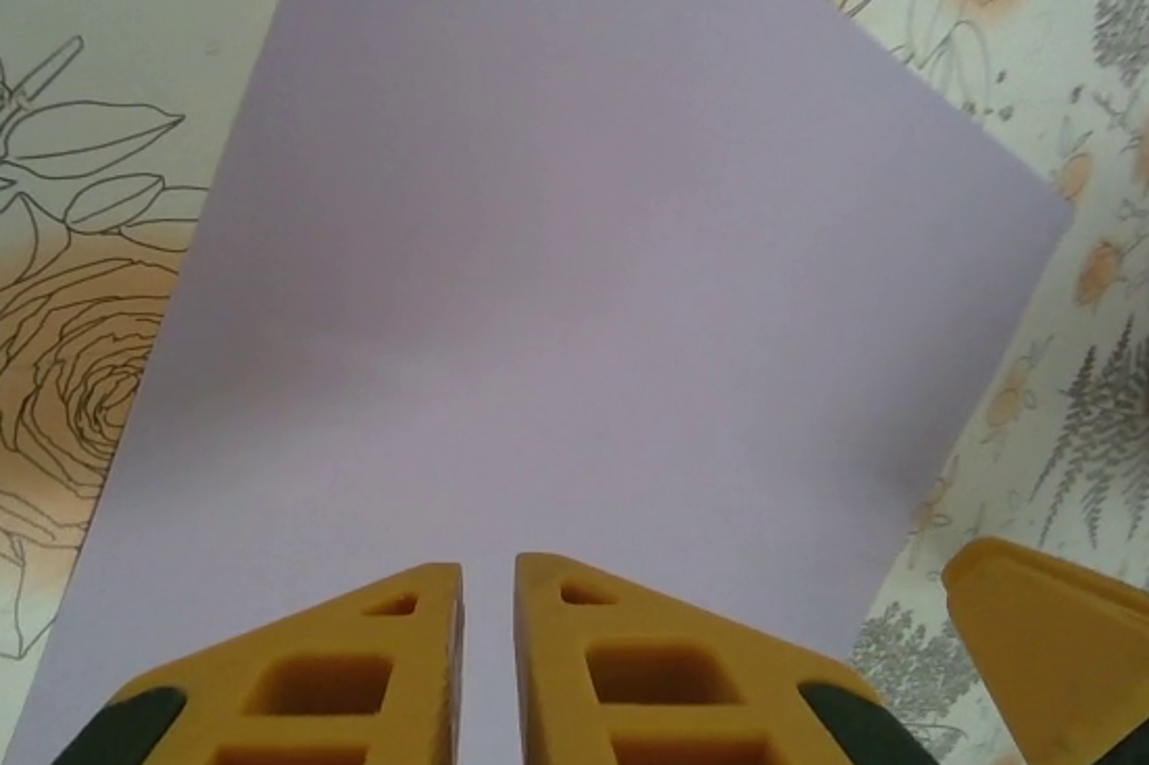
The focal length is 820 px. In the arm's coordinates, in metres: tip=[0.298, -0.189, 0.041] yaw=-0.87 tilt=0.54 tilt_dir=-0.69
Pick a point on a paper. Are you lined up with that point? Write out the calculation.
Paper: at (609, 265)
Spot straight below the gripper: (374, 464)
Gap right in the image: about 0.042 m
Gap up in the image: about 0.023 m
Image right, in the arm's axes = (cos(yaw), sin(yaw)) = (cos(-0.87), sin(-0.87)) = (0.645, -0.764)
Image up, in the arm's axes = (-sin(yaw), cos(yaw)) = (0.764, 0.645)
Move = gap right * image right + gap up * image up = 0.042 * (0.645, -0.764) + 0.023 * (0.764, 0.645) = (0.045, -0.017) m
Target = tip + move = (0.298, -0.189) + (0.045, -0.017) = (0.343, -0.206) m
Distance to move = sqrt(0.045^2 + (-0.017)^2) = 0.048 m
Lined up (within 0.02 m)? 0.048 >= 0.02, so no
